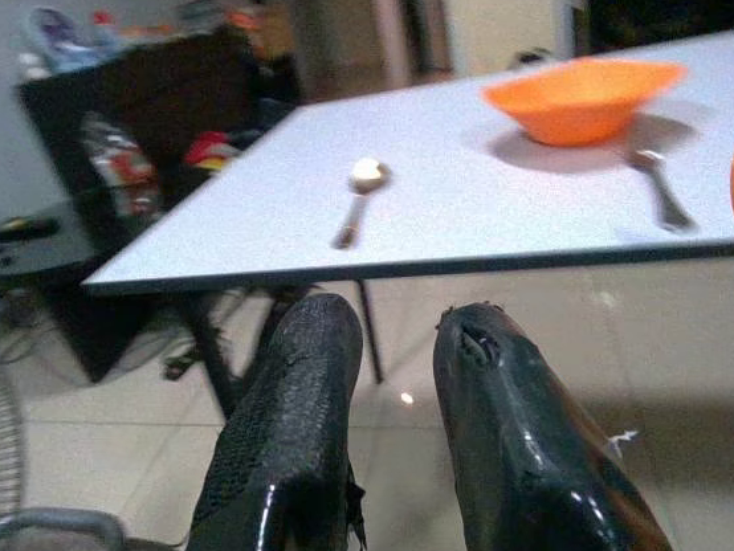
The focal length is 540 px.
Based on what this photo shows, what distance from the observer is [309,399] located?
68 millimetres

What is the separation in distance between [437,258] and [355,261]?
0.222ft

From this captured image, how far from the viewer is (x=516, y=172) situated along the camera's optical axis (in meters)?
0.541

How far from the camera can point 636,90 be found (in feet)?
1.876

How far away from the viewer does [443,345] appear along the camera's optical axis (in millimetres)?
78

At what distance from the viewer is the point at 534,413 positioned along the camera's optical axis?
0.065 metres

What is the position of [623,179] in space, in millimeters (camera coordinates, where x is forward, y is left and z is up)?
(475, -223, 83)

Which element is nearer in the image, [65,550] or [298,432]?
[298,432]

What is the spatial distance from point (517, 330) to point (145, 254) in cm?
53.9

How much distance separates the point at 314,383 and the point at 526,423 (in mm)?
26

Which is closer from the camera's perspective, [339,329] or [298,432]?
[298,432]

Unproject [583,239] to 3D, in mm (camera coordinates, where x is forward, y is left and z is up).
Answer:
(404, -160, 27)

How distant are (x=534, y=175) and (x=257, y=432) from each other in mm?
507

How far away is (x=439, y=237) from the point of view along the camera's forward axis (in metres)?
0.454

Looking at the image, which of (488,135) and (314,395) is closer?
(314,395)

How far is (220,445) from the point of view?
65mm

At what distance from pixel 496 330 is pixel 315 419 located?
0.092 ft

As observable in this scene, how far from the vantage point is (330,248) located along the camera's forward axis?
47.8 cm

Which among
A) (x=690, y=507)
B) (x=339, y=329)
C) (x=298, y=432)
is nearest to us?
(x=298, y=432)

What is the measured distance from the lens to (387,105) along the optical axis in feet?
2.935

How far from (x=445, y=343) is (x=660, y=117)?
2.038 ft

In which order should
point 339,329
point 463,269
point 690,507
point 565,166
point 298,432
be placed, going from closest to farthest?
point 298,432, point 339,329, point 463,269, point 565,166, point 690,507

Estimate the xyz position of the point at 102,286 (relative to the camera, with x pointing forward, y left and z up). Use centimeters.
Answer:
(51.6, 25.3, -1.1)
